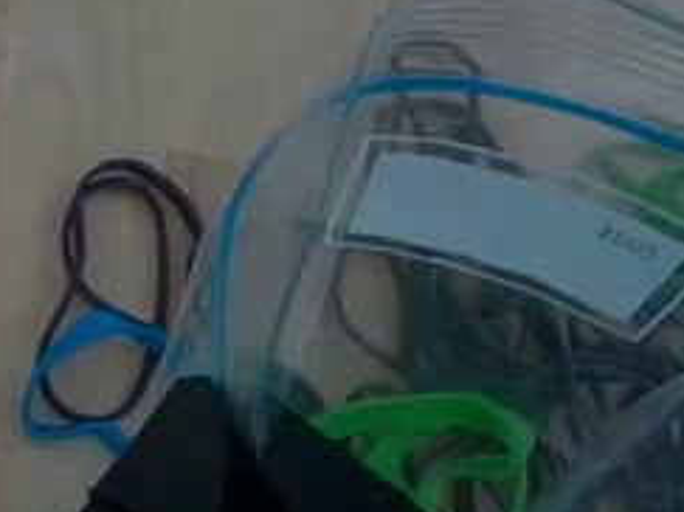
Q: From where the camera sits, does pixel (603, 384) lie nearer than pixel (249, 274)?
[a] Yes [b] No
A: b
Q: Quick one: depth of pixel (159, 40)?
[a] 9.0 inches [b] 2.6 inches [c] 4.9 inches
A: a
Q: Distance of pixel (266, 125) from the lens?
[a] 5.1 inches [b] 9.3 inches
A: b
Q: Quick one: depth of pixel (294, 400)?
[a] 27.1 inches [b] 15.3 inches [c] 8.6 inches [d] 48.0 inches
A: c
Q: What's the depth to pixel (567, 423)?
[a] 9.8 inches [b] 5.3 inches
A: a
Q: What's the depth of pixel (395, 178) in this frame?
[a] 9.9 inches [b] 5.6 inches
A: a
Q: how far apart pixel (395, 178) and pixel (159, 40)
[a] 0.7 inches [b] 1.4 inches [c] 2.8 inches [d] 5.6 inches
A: c
